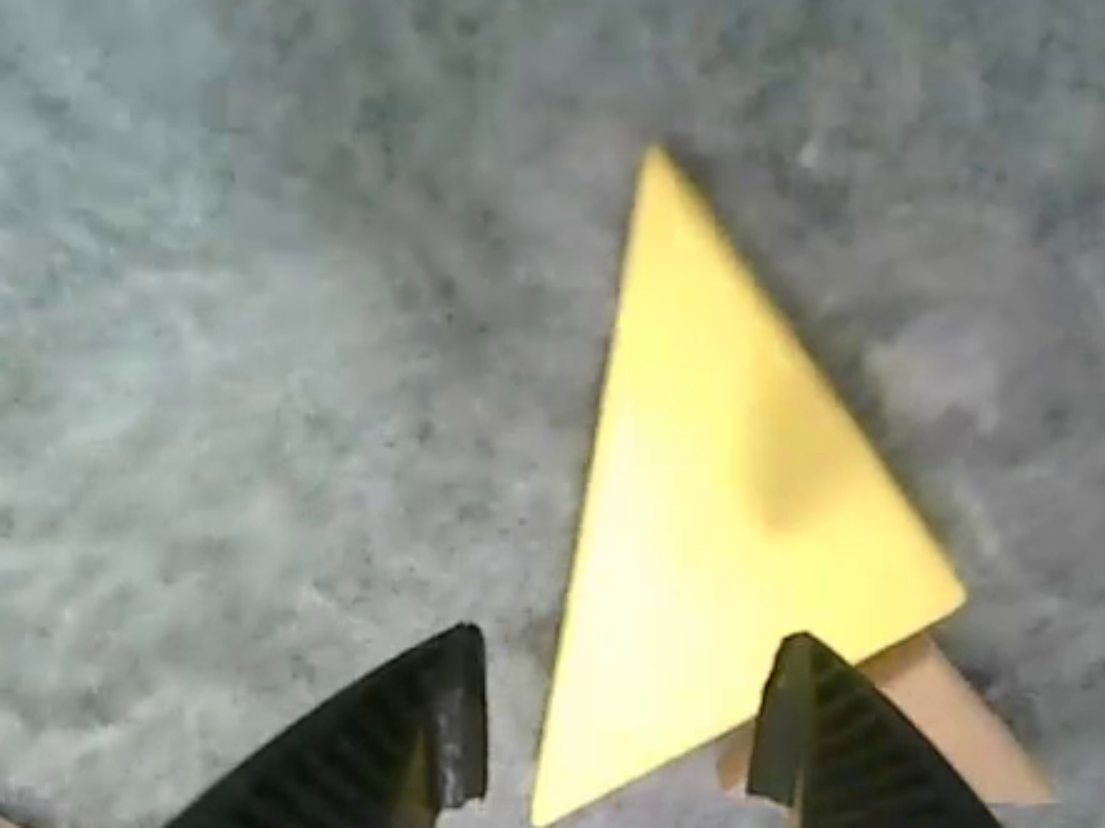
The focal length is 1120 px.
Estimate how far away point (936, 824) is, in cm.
9.7
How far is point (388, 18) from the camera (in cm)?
12.2
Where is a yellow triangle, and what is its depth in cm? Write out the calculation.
Location: (746, 519)
Edge pixels: (588, 486), (936, 545)
Span in pixels = sqrt((936 - 588)^2 + (545 - 486)^2) = 353 px
Physical span: about 4.6 cm
Distance = focal length * physical span / span in pixels = 1120 * 4.6 / 353 = 14.6 cm
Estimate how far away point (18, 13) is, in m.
0.12
